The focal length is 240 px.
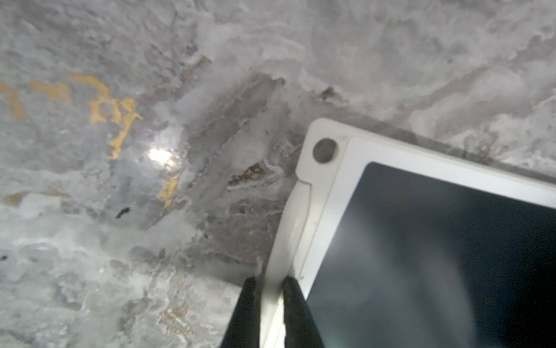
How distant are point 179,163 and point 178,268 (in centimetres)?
3.7

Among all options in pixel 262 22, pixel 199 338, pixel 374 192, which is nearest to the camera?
pixel 262 22

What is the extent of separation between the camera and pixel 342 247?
8.4 centimetres

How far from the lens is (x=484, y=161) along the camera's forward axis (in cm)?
7.9

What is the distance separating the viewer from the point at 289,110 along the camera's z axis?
66 millimetres

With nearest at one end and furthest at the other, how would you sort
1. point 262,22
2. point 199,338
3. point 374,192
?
point 262,22
point 374,192
point 199,338

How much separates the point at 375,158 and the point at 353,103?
17mm

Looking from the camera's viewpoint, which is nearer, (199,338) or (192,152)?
(192,152)

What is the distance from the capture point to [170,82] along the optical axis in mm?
60

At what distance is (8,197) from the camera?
0.069 m

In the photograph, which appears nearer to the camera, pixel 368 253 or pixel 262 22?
pixel 262 22

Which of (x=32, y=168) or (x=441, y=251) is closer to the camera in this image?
(x=32, y=168)

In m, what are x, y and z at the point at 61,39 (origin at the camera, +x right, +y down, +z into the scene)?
(-0.050, -0.029, 0.054)

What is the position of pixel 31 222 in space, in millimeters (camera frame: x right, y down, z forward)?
(-73, 13, 72)

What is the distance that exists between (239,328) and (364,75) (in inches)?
3.00

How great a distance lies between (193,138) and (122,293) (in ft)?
0.200

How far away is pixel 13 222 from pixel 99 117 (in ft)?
0.141

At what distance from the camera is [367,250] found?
8.5 cm

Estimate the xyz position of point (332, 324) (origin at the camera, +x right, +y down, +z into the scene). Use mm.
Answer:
(21, 54, 97)

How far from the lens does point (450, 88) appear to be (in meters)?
0.069

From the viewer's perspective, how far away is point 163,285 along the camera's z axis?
8.7 cm

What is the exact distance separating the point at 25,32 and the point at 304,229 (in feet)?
0.280

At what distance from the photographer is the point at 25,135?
2.44 inches
